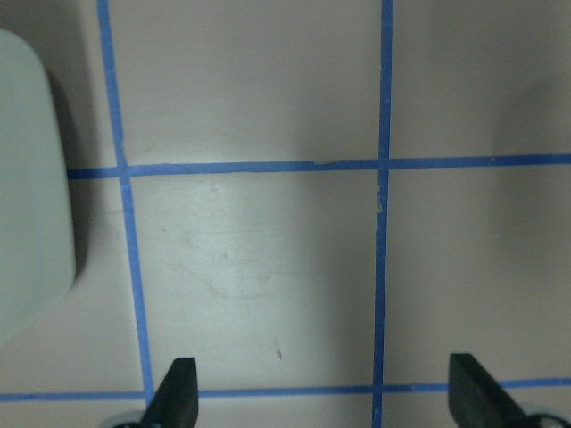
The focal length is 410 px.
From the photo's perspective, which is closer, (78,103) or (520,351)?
(78,103)

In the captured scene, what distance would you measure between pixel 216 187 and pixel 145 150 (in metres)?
0.081

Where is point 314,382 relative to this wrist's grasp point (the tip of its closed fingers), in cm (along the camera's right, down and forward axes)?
(1.9, 13.9, 32.7)

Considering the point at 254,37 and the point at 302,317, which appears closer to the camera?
the point at 254,37

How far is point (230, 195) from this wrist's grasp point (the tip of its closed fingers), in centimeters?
29.8

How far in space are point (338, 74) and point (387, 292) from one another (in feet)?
0.786

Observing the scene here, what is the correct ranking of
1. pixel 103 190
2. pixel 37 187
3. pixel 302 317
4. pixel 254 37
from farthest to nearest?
pixel 302 317
pixel 103 190
pixel 254 37
pixel 37 187

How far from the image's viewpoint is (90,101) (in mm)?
411

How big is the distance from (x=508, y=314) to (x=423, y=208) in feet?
0.531

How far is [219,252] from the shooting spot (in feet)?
1.481

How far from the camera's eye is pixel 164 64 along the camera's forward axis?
0.408 meters

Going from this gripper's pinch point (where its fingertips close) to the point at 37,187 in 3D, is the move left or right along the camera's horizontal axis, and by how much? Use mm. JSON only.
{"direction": "left", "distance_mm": 219}

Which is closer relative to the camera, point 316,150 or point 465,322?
point 316,150

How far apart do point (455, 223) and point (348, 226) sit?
0.115 m

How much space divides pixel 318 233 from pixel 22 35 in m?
0.349

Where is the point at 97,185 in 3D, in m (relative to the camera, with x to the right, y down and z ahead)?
(-0.199, -0.031, 0.432)

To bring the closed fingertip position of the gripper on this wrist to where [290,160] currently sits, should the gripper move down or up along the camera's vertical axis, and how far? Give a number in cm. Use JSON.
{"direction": "up", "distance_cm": 11.4}

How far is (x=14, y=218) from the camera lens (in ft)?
1.032

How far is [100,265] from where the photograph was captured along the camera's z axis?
45.4 centimetres

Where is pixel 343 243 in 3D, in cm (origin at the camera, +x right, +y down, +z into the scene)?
(6.1, 3.1, 45.0)

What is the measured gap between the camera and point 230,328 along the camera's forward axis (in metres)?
0.471

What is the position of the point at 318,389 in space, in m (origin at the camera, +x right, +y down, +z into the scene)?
(0.036, 0.205, 0.489)

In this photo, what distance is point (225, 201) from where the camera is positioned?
1.440 ft

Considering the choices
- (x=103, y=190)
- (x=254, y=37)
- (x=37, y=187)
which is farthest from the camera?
(x=103, y=190)

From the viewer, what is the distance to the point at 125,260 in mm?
453

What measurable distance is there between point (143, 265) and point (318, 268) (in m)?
0.192

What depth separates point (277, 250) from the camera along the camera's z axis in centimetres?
45.1
